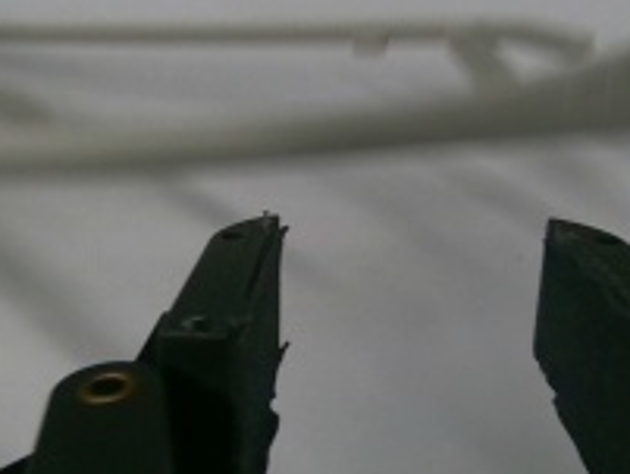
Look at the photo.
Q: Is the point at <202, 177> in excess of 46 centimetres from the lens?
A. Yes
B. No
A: B
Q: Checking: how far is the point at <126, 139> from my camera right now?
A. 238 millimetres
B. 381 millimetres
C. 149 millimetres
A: A
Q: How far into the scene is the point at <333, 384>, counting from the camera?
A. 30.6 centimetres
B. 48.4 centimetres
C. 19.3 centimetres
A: C
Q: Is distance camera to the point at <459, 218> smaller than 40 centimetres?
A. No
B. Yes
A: B
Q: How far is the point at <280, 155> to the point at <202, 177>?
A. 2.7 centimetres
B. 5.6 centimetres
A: A
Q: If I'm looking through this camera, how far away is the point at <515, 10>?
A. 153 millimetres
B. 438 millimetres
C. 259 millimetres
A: C
